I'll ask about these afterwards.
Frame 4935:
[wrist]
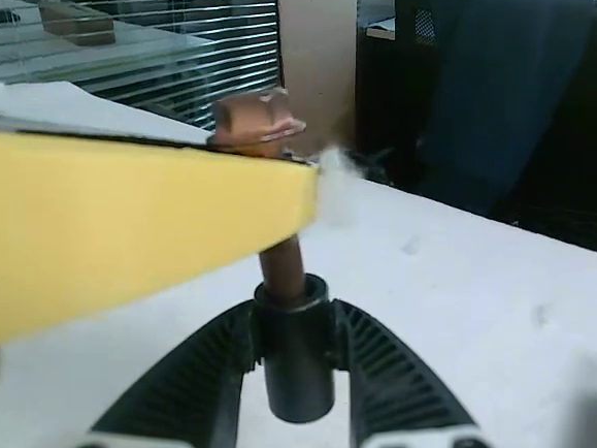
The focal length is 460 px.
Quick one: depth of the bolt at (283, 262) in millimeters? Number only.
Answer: 120
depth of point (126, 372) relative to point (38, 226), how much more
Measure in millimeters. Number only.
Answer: 202
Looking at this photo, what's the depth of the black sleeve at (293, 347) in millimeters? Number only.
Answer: 122
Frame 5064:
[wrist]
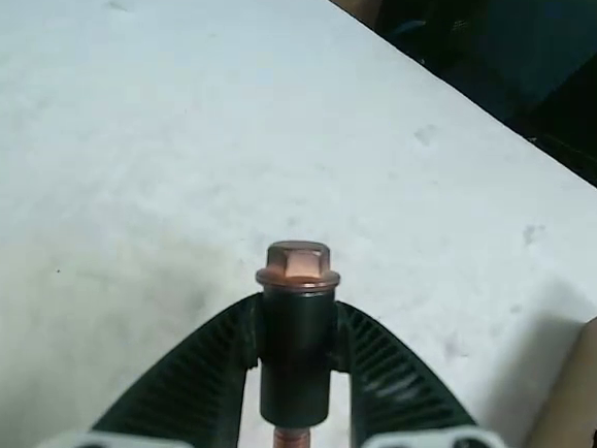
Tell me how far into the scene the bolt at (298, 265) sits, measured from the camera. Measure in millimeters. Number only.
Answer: 121
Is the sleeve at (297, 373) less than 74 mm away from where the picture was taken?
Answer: No
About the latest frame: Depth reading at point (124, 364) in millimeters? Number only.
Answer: 192
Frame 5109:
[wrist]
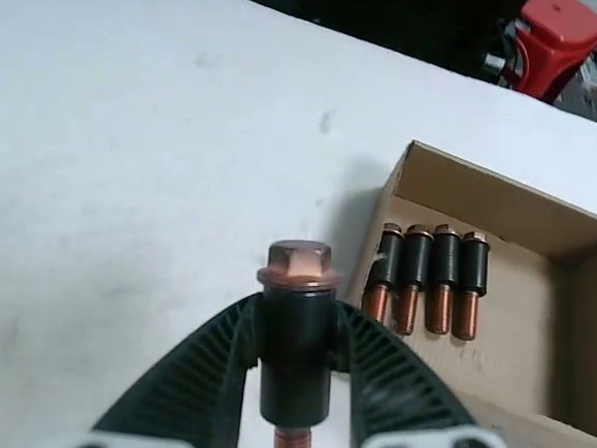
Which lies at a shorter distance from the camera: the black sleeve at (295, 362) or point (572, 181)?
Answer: black sleeve at (295, 362)
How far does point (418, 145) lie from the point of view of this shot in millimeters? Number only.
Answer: 291
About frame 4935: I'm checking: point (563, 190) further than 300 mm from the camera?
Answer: Yes
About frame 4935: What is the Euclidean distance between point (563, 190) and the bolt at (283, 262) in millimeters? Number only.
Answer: 588
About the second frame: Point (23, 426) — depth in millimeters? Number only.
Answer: 168
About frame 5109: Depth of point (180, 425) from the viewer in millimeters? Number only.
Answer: 83
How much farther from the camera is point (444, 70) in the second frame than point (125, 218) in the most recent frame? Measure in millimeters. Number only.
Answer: 207
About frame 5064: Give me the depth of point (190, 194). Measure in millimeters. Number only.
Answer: 262
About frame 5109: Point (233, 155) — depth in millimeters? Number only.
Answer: 330
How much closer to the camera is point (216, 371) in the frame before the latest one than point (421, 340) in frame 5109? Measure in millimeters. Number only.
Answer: 174
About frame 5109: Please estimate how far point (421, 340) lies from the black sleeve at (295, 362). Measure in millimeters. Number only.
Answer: 171
